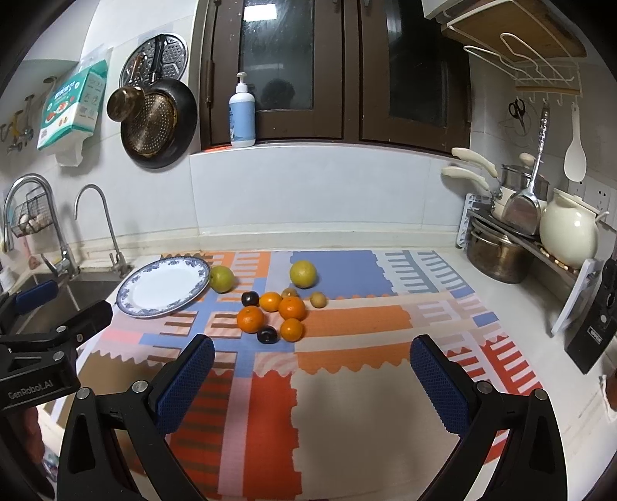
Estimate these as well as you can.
the spot at pixel [305, 386]/the spot at pixel [386, 238] closer to camera ... the spot at pixel [305, 386]
the spot at pixel [290, 226] distance to camera ... 22.4 inches
the spot at pixel [223, 429] or the spot at pixel [313, 67] nearer camera ... the spot at pixel [223, 429]
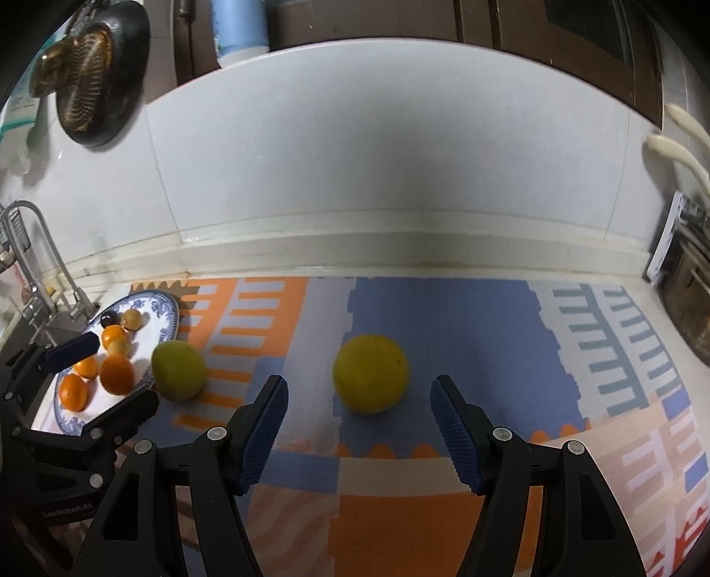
the spot at pixel [251, 479]/the spot at pixel [272, 341] closer to camera ... the spot at pixel [251, 479]
the spot at pixel [227, 352] distance to camera ... 8.7 inches
the spot at pixel [325, 285] or the spot at pixel [272, 525] nearer camera ... the spot at pixel [272, 525]
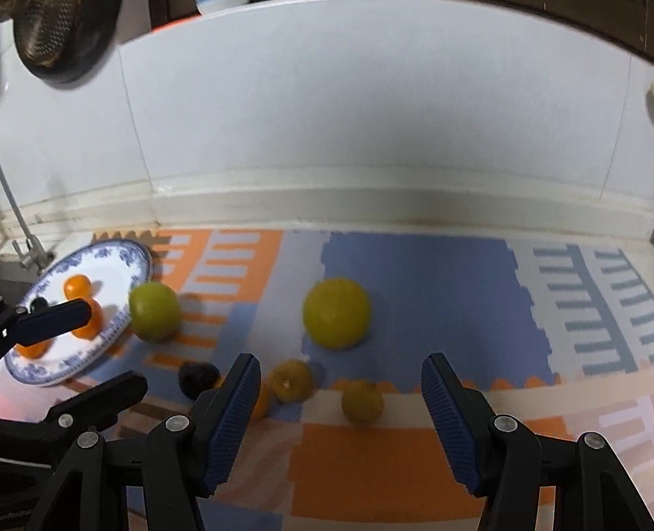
the spot at pixel [452, 300]/the spot at pixel [392, 516] closer to camera ... the spot at pixel [392, 516]
the spot at pixel [457, 256] distance to camera ... 11.9 inches
the spot at pixel [275, 220] or the spot at pixel [323, 312] nearer camera ... the spot at pixel [323, 312]
